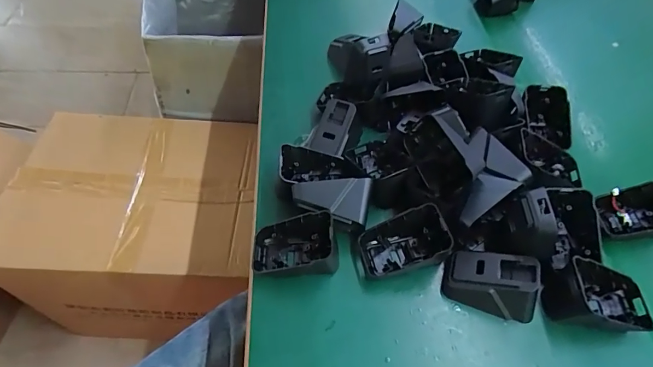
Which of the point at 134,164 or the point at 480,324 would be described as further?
the point at 134,164

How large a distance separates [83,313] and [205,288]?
33.2 cm

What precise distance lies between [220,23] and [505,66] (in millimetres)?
852

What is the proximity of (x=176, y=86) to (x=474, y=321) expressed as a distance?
2.500 feet

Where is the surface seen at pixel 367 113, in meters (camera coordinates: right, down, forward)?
(0.042, -0.070, 0.404)

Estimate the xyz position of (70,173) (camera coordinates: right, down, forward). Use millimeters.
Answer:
(-500, -19, 787)

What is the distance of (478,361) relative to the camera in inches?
11.24

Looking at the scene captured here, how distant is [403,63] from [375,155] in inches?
4.54

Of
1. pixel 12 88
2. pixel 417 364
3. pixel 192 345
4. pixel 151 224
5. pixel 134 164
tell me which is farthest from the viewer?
pixel 12 88

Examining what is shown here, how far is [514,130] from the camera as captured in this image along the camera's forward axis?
366mm

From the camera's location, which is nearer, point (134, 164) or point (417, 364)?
point (417, 364)

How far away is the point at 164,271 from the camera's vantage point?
0.665 m

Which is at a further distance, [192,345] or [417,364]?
[192,345]

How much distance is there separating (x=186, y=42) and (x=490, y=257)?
671mm

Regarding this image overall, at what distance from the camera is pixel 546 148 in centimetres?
37.9

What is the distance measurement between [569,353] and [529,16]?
1.005m

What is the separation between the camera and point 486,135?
0.359 meters

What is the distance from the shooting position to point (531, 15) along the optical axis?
105.1 cm

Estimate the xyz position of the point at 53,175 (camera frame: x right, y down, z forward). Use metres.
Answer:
(-0.529, -0.015, 0.778)

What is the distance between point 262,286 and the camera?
1.043 feet

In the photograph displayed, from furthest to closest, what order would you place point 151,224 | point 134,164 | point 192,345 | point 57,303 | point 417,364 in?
point 134,164, point 57,303, point 151,224, point 192,345, point 417,364

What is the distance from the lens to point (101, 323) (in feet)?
2.881

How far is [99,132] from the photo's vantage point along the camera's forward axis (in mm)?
903
